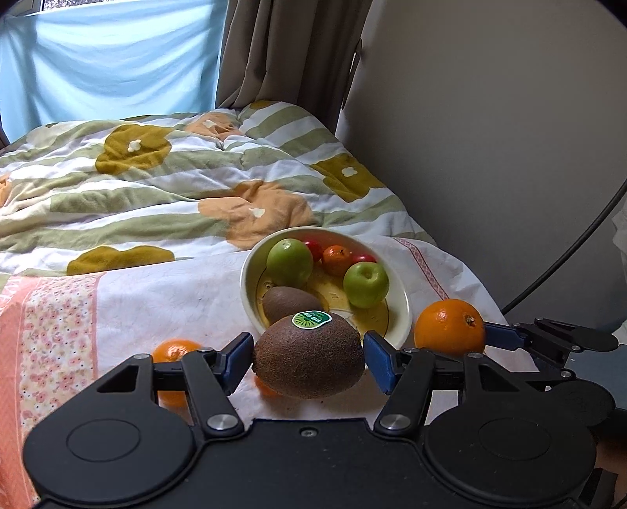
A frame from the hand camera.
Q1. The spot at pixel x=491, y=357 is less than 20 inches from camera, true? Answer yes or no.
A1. Yes.

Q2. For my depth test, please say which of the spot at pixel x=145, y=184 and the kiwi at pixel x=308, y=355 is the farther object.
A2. The spot at pixel x=145, y=184.

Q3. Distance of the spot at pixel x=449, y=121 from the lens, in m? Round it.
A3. About 0.83 metres.

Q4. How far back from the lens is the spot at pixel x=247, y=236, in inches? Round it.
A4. About 25 inches.

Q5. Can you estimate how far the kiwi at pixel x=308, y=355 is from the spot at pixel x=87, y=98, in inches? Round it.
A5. About 60 inches.

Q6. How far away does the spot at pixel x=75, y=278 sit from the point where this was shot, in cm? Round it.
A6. About 29 centimetres.

